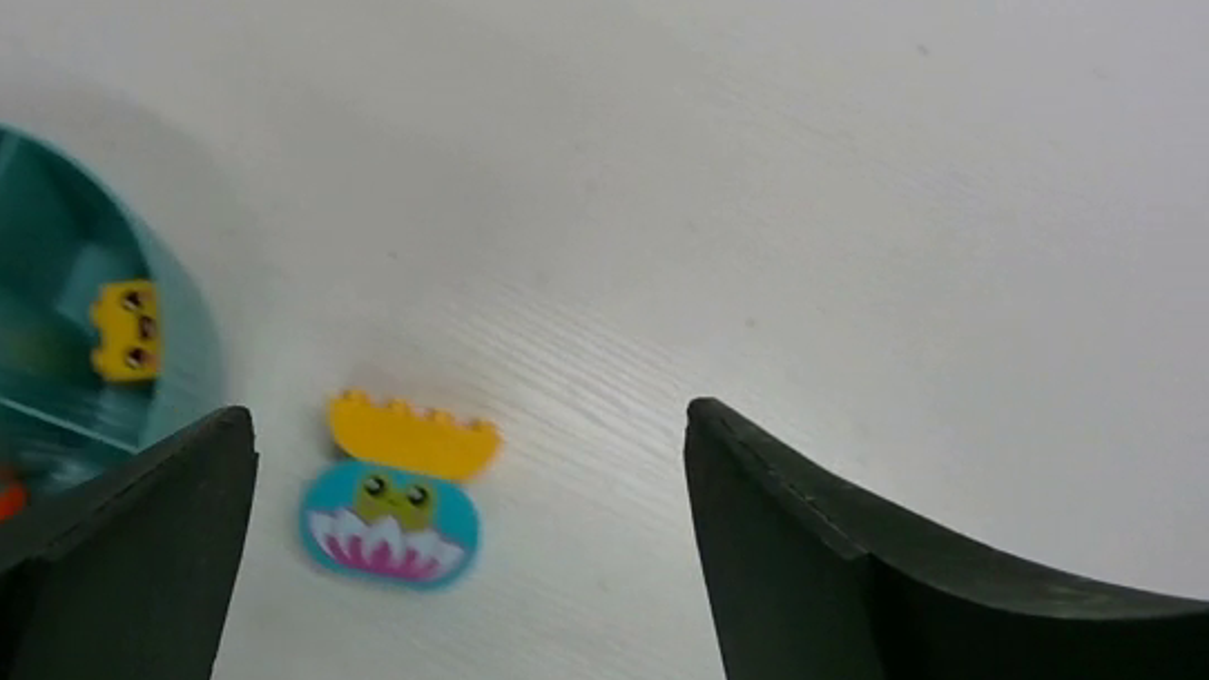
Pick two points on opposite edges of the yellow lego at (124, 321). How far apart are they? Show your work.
Real size: about 3.3 cm
Opposite edges: (123, 282), (128, 382)
Size in pixels = sqrt((128 - 123)^2 + (382 - 282)^2) = 100 px
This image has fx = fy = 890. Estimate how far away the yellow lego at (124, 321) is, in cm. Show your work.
Depth = focal length * real size / size in pixels = 890 * 3.3 / 100 = 29.4 cm
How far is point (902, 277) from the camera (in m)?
0.367
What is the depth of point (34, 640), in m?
0.080
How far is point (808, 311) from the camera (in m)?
0.361
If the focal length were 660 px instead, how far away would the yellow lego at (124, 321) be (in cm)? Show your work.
Depth = focal length * real size / size in pixels = 660 * 3.3 / 100 = 21.8 cm
